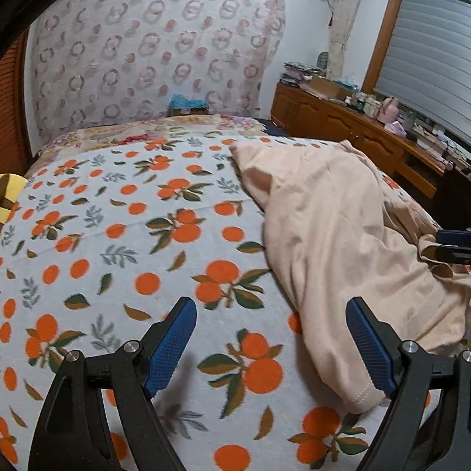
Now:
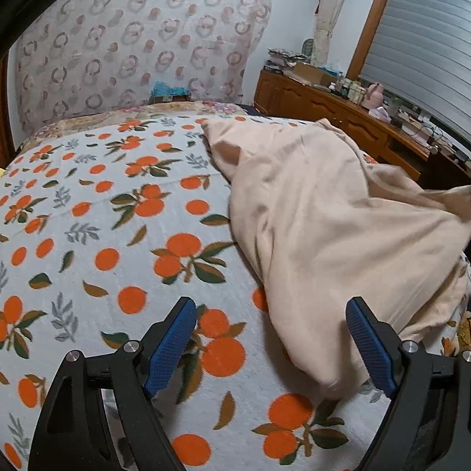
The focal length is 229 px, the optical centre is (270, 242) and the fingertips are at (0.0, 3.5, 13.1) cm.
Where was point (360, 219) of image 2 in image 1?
[381, 247]
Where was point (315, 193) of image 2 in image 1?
[341, 221]
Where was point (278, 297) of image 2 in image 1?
[310, 320]
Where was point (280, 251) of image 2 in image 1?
[312, 278]
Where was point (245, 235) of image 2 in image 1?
[280, 263]
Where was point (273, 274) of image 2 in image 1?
[306, 300]
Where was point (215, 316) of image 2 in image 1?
[256, 339]
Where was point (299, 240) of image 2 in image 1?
[328, 267]
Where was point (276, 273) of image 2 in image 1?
[309, 299]
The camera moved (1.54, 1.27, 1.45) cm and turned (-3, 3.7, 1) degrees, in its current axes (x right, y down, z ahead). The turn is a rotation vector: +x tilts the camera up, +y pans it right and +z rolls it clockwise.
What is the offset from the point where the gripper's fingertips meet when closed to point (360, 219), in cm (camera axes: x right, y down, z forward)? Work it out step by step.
Same point in image 1: (381, 247)
Lens distortion: too large to triangulate
Estimated depth ≈ 17.0 cm
Right of the camera ≈ 7.1 cm
Down from the camera ≈ -1.8 cm
Offset = (right, down, depth) - fingertips = (7.1, -1.8, 17.0) - (0.0, 3.5, 13.1) = (7.1, -5.3, 3.9) cm
Between the fingers? no
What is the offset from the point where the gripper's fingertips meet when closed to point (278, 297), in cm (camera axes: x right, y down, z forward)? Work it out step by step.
Same point in image 1: (310, 320)
Lens distortion: too large to triangulate
Estimated depth ≈ 12.8 cm
Right of the camera = (x - centre x) * depth / focal length = (278 - 270) * 12.8 / 229 = 0.4 cm
Down from the camera = (y - centre y) * depth / focal length = (297 - 242) * 12.8 / 229 = 3.1 cm
Offset = (right, down, depth) - fingertips = (0.4, 3.1, 12.8) - (0.0, 3.5, 13.1) = (0.4, -0.4, -0.3) cm
Between the fingers? yes
